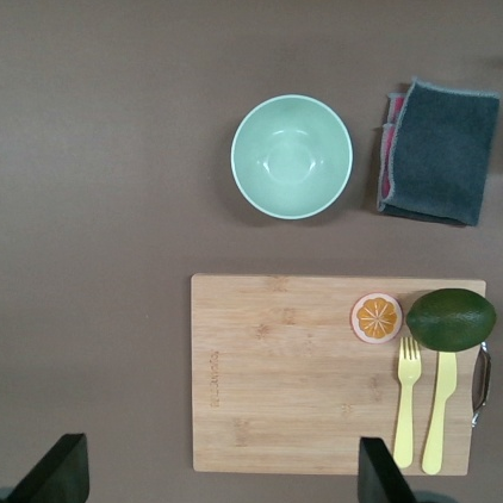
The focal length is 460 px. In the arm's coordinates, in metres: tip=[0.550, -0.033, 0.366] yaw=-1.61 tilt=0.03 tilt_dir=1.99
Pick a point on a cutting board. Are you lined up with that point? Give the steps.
Cutting board: pixel (287, 386)
Going straight down, the gripper lands at: (252, 293)
Gap right in the picture ≈ 0.038 m
Gap up in the picture ≈ -0.111 m
Picture right, in the arm's axes = (cos(yaw), sin(yaw)) = (cos(-1.61), sin(-1.61)) = (-0.039, -0.999)
Picture up, in the arm's axes = (-sin(yaw), cos(yaw)) = (0.999, -0.039)
Move = gap right × picture right + gap up × picture up = 0.038 × (-0.039, -0.999) + (-0.111) × (0.999, -0.039) = (-0.112, -0.034) m
Goal = tip + move = (0.550, -0.033) + (-0.112, -0.034) = (0.438, -0.067) m
Length of the move = √((-0.112)² + (-0.034)²) = 0.117 m
Lined up (within 0.02 m)? 0.117 ≥ 0.02, so no
